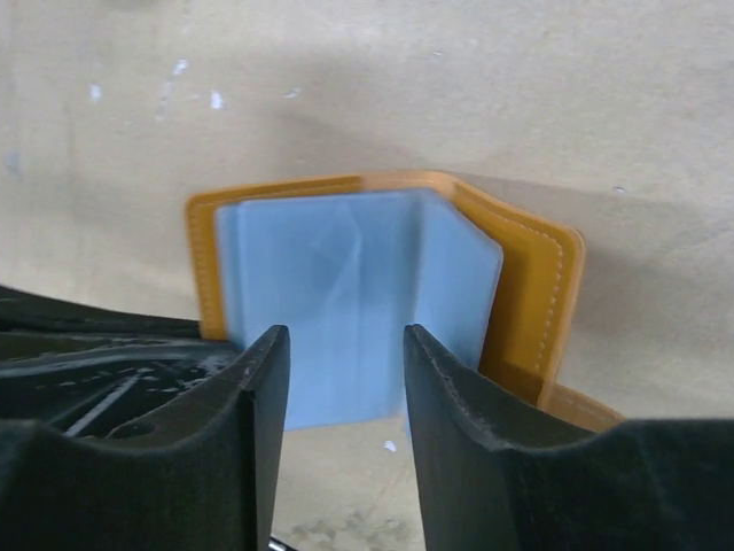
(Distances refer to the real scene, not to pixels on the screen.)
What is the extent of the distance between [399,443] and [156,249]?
5.87 inches

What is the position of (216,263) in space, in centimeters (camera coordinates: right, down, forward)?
(-4.8, -0.4, 15.6)

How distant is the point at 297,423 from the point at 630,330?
0.121 metres

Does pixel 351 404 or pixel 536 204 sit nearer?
pixel 536 204

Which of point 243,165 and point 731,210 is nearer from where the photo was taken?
point 731,210

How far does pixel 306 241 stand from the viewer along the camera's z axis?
15.7 centimetres

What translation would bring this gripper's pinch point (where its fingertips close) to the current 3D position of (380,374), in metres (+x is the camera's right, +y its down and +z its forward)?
(0.011, 0.019, 0.036)

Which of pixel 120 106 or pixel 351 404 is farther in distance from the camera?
pixel 120 106

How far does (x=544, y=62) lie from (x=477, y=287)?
73 mm

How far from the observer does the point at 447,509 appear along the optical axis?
9.0 cm

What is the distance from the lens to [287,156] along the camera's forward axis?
7.73 inches

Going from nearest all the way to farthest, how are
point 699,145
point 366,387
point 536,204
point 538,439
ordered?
1. point 538,439
2. point 699,145
3. point 536,204
4. point 366,387

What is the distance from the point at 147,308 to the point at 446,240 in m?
0.182

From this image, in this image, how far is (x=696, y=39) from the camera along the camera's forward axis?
0.441 ft

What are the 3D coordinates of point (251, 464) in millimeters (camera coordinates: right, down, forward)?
(-23, 37, 96)

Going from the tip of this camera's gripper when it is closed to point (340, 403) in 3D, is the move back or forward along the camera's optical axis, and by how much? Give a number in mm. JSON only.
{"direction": "forward", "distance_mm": 38}

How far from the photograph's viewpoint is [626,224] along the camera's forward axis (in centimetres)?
15.5

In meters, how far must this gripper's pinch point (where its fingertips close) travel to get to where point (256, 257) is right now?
0.037

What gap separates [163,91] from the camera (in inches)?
8.31

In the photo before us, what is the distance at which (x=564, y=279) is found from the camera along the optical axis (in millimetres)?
119

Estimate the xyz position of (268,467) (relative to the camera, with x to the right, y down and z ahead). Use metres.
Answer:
(-0.023, 0.045, 0.114)

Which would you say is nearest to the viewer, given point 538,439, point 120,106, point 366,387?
point 538,439

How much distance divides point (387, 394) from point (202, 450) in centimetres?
13.1

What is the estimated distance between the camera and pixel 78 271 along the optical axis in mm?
275

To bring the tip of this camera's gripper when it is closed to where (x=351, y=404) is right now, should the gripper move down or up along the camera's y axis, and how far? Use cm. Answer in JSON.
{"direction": "down", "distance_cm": 3.1}

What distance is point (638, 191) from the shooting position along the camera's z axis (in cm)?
15.1

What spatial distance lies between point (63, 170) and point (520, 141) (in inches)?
8.94
